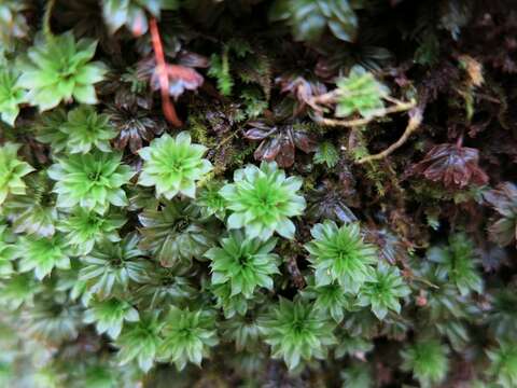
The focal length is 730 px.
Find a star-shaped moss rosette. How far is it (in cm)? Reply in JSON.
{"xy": [60, 71], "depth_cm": 10.2}
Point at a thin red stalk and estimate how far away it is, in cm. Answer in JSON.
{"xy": [163, 75], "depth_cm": 9.9}
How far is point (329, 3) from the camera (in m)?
0.095
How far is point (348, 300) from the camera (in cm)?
11.3
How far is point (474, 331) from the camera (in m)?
0.128
